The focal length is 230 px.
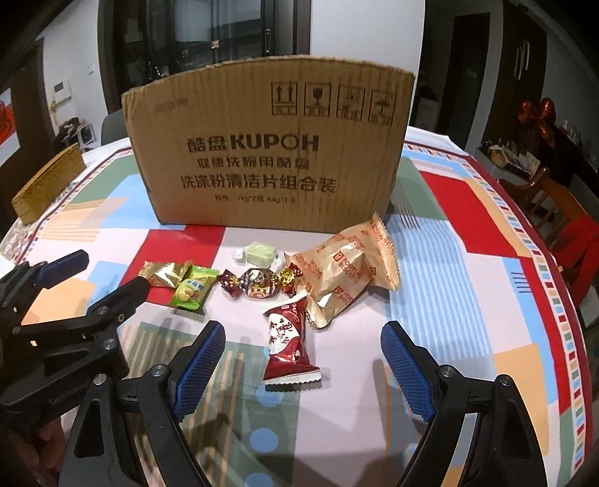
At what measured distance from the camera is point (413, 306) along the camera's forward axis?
0.547 ft

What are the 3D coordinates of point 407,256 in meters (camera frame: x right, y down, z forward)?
(0.098, -0.001, 0.201)

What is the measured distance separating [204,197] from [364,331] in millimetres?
173

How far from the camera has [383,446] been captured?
0.100 meters

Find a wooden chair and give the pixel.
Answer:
(557,209)

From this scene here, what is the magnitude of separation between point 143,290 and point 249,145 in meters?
0.125

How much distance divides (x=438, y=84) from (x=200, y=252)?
3.724 meters

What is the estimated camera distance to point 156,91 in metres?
0.114

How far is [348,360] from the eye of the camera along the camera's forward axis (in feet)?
0.461

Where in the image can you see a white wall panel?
(61,90)

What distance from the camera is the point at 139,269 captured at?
18.5 centimetres

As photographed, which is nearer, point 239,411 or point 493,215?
point 239,411

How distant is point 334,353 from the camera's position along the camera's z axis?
0.144 metres

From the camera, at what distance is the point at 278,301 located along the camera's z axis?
0.557ft

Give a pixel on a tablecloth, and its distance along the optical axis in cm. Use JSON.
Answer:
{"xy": [467, 224], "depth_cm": 23.9}

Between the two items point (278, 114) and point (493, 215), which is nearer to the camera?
point (278, 114)

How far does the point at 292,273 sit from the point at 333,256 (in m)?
0.034

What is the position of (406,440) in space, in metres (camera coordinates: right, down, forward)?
(0.066, 0.115, 0.101)

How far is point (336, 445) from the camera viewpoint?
103 mm

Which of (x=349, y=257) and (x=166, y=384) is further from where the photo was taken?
(x=349, y=257)
